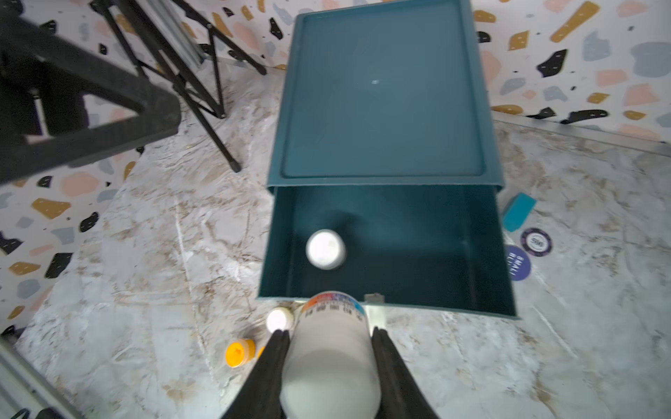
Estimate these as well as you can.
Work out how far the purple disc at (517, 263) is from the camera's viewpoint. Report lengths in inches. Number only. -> 13.6
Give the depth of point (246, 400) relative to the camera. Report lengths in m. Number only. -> 0.061
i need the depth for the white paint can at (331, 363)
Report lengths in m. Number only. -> 0.075
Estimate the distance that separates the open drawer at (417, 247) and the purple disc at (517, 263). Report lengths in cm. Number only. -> 22.6
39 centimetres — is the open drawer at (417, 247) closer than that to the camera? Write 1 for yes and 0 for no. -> 1
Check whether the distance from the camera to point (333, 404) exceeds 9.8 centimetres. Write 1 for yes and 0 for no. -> 0
